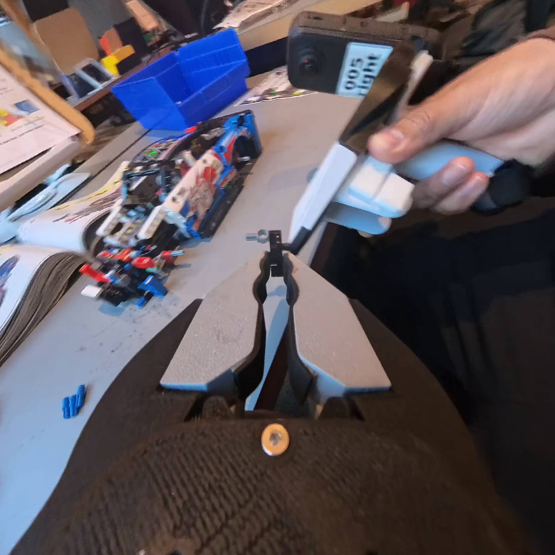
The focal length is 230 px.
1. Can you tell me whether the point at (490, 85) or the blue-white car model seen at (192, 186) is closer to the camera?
point at (490, 85)
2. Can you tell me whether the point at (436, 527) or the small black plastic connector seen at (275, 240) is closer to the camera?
point at (436, 527)
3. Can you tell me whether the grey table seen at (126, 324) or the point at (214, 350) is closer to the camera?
point at (214, 350)
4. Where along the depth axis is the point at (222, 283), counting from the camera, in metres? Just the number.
0.104
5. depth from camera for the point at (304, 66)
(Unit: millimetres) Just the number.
187
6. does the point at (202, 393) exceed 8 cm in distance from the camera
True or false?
False
